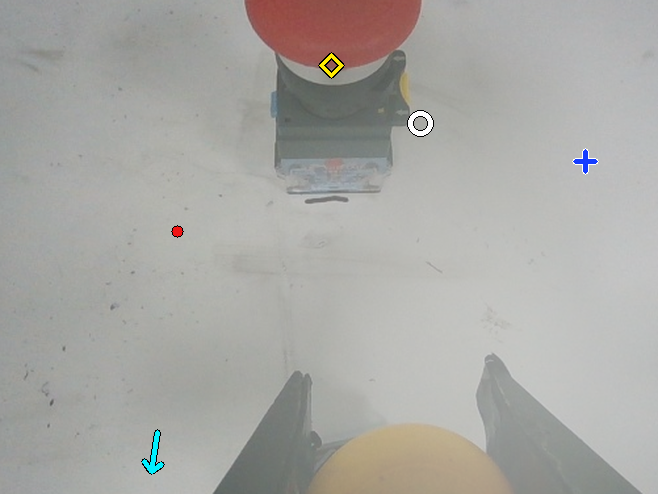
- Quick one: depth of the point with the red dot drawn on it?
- 0.173 m
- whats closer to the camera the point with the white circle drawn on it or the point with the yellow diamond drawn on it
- the point with the yellow diamond drawn on it
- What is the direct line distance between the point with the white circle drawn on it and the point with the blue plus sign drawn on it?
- 0.059 m
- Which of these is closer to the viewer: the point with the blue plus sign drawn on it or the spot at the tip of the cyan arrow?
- the spot at the tip of the cyan arrow
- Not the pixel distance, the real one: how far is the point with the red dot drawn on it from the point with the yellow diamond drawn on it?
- 0.087 m
